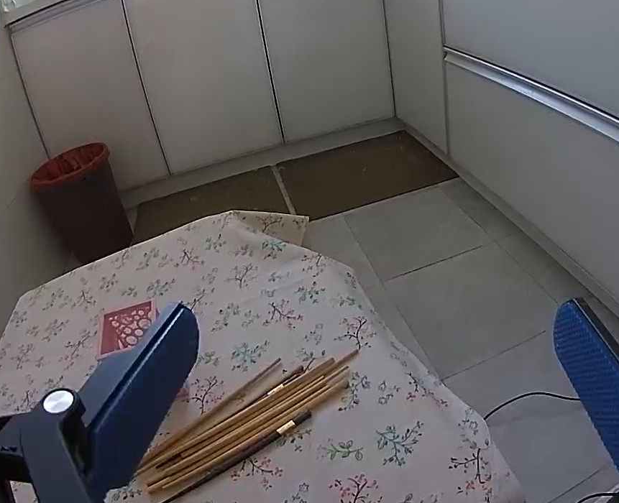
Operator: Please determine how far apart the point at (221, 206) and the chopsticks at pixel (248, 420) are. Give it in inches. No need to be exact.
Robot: My estimate is 39 inches.
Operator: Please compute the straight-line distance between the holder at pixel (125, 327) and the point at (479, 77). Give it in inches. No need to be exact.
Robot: 34 inches or so.
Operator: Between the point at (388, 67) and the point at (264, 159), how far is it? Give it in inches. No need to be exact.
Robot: I'd say 21 inches.
